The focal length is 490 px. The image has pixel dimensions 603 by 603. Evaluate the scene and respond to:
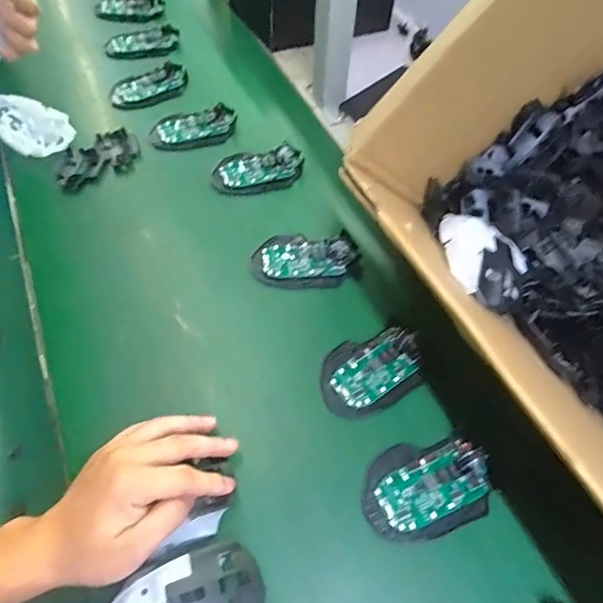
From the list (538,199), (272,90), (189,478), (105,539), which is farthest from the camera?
(272,90)

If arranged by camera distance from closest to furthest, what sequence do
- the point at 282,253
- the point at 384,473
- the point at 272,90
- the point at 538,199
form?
the point at 384,473 → the point at 538,199 → the point at 282,253 → the point at 272,90

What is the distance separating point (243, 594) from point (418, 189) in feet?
1.25

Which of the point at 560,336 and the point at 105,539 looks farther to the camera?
the point at 560,336

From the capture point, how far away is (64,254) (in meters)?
0.57

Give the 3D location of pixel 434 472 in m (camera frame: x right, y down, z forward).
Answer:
(0.110, 0.141, 0.404)

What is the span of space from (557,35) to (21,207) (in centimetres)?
58.8

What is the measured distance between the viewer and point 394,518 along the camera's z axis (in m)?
0.39

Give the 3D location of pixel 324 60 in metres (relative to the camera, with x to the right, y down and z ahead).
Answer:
(0.031, -0.316, 0.638)

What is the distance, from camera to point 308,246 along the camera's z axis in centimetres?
54.2

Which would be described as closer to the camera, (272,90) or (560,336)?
(560,336)

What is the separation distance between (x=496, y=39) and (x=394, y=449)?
34.3cm

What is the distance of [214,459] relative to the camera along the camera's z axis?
0.39 metres

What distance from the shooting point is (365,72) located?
31.73 inches

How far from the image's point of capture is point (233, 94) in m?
0.71

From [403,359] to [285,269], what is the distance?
15.7cm

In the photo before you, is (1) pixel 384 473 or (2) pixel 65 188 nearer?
(1) pixel 384 473

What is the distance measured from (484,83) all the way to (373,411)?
303mm

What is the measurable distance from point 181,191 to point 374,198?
298mm

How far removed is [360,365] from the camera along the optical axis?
460 millimetres

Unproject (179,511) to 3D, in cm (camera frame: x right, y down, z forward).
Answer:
(-8.5, 14.7, 34.7)

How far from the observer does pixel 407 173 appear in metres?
0.47

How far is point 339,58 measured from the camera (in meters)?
0.64
